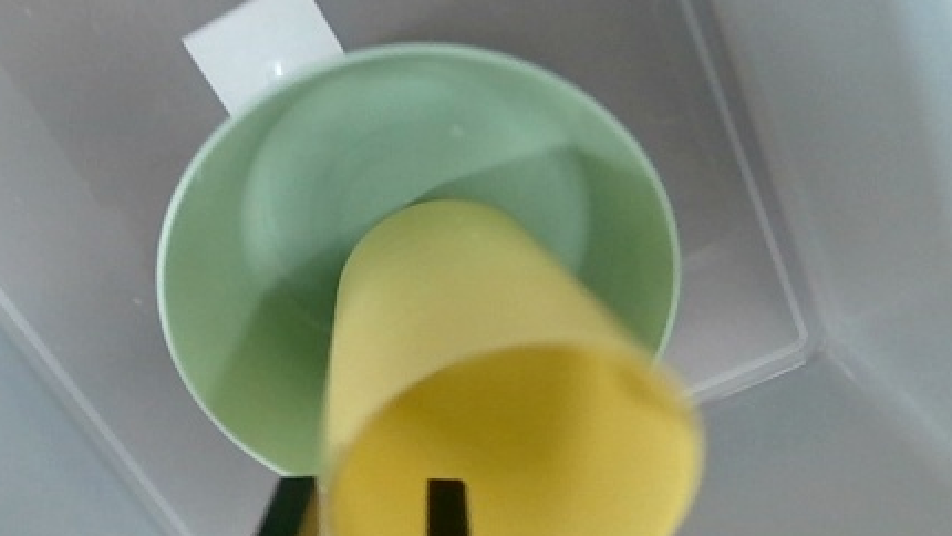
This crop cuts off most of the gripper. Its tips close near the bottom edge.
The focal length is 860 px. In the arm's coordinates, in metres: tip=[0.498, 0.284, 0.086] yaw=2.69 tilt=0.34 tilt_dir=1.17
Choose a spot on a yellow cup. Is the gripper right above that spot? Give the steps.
Yellow cup: at (485, 373)
Where the gripper would land: (371, 529)
Offset right in the picture: about 0.027 m
Offset up in the picture: about -0.006 m, ignoring height (the point only appears above the landing spot because of the viewpoint)
Picture right, in the arm's axes = (cos(yaw), sin(yaw)) = (cos(2.69), sin(2.69)) = (-0.900, 0.436)
Picture up, in the arm's axes = (-sin(yaw), cos(yaw)) = (-0.436, -0.900)
Move = offset right * picture right + offset up * picture up = 0.027 * (-0.900, 0.436) + (-0.006) * (-0.436, -0.900) = (-0.022, 0.017) m
Goal = tip + move = (0.498, 0.284) + (-0.022, 0.017) = (0.476, 0.301) m
Distance to move = sqrt((-0.022)^2 + 0.017^2) = 0.028 m
Lined up (within 0.02 m)? 0.028 >= 0.02, so no
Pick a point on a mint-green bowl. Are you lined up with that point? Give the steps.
Mint-green bowl: at (381, 129)
Where the gripper would land: (371, 529)
Offset right in the picture: about 0.002 m
Offset up in the picture: about 0.049 m
Picture right, in the arm's axes = (cos(yaw), sin(yaw)) = (cos(2.69), sin(2.69)) = (-0.900, 0.436)
Picture up, in the arm's axes = (-sin(yaw), cos(yaw)) = (-0.436, -0.900)
Move = offset right * picture right + offset up * picture up = 0.002 * (-0.900, 0.436) + 0.049 * (-0.436, -0.900) = (-0.023, -0.043) m
Goal = tip + move = (0.498, 0.284) + (-0.023, -0.043) = (0.475, 0.241) m
Distance to move = sqrt((-0.023)^2 + (-0.043)^2) = 0.049 m
Lined up (within 0.02 m)? 0.049 >= 0.02, so no
